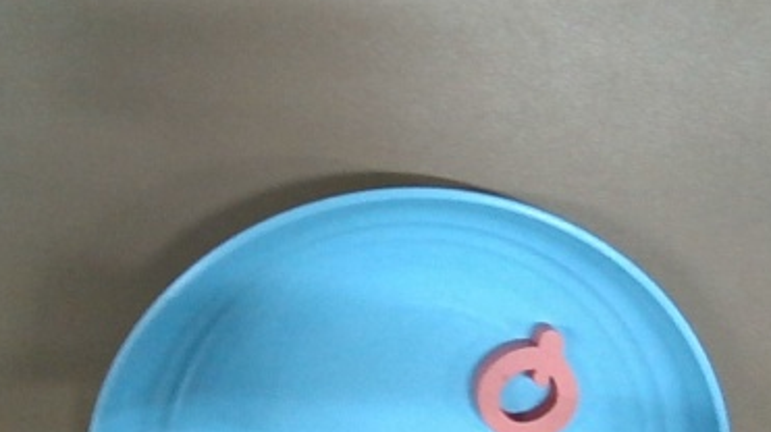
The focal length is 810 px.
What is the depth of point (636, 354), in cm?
25.1
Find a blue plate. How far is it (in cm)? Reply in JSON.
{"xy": [296, 379], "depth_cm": 25.3}
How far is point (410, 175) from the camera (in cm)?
24.4
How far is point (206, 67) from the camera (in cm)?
23.3
